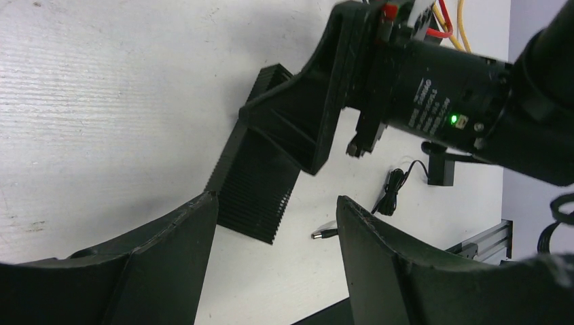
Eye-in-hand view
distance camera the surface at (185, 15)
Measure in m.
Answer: around 0.223 metres
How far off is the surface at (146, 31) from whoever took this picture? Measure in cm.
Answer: around 20.7 centimetres
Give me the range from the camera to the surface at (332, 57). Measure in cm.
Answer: around 15.5 centimetres
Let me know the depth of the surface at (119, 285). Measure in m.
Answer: around 0.064 metres
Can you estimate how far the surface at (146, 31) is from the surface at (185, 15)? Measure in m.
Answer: around 0.033 metres
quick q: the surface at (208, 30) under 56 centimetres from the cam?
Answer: yes
